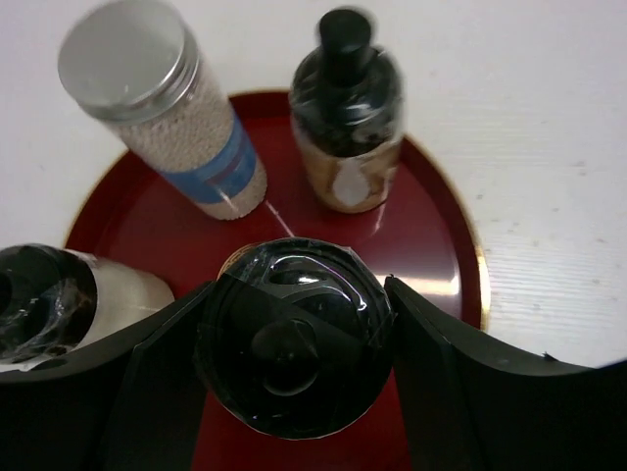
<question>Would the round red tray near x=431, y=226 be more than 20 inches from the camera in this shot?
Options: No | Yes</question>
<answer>No</answer>
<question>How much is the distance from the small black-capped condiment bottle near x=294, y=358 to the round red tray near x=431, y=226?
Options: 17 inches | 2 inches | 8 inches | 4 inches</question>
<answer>8 inches</answer>
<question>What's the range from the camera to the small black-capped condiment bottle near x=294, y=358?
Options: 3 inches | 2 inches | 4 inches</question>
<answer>4 inches</answer>
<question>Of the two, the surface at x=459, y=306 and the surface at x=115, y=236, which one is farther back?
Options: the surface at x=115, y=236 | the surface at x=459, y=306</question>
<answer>the surface at x=115, y=236</answer>
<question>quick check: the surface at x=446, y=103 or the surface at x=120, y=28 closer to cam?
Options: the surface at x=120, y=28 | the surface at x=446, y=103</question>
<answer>the surface at x=120, y=28</answer>
